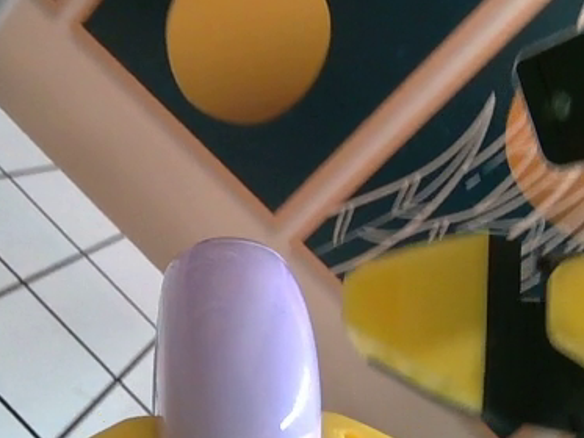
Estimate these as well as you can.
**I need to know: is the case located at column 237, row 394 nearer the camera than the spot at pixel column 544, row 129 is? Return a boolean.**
True

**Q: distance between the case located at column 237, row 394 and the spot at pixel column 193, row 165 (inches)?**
24.9

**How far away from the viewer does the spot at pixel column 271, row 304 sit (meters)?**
0.079

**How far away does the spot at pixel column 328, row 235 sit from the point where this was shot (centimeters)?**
68.2

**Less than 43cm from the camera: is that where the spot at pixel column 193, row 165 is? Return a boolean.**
False

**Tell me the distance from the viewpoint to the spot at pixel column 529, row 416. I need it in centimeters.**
21.1

